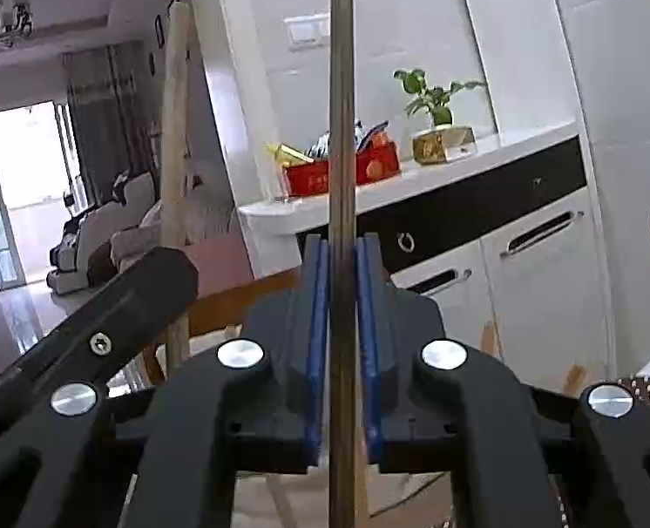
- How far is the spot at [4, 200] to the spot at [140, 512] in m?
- 5.65 m.
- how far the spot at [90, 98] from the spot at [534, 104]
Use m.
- 4.71 m.
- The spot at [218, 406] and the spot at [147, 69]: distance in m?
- 5.43 m.
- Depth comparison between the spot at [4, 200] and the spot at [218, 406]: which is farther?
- The spot at [4, 200].
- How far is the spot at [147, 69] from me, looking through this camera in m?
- 4.86 m.
